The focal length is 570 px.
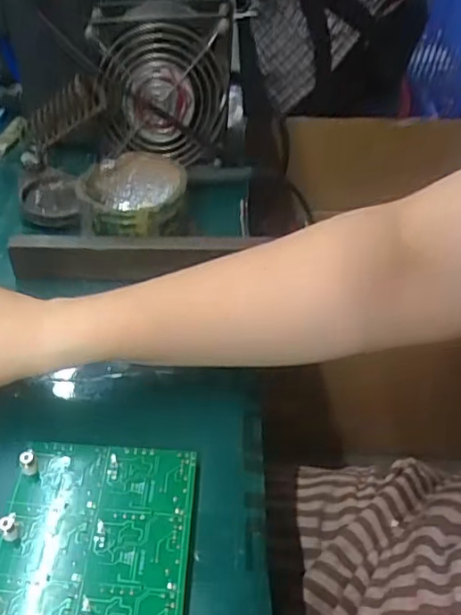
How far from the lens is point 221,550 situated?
0.969 feet

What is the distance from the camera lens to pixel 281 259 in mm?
362

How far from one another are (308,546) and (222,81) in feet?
1.291

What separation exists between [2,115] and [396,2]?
2.417 feet

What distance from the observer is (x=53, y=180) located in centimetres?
55.1

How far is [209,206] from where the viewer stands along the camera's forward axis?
588 millimetres

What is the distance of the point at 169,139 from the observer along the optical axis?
572 millimetres

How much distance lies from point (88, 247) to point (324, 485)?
269mm

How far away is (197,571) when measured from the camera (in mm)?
282

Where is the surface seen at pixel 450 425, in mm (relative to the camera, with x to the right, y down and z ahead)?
(434, 253, 1200)

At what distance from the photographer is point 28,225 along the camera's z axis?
51.0 cm

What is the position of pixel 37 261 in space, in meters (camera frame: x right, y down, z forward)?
(-0.155, -0.032, 0.457)

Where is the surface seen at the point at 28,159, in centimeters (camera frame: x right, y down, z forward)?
(-18.8, -12.5, 54.9)

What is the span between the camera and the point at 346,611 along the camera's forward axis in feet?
1.208

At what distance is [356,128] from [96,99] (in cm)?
66.5

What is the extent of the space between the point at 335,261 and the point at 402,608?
0.208 meters

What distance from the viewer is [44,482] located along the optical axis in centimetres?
31.1
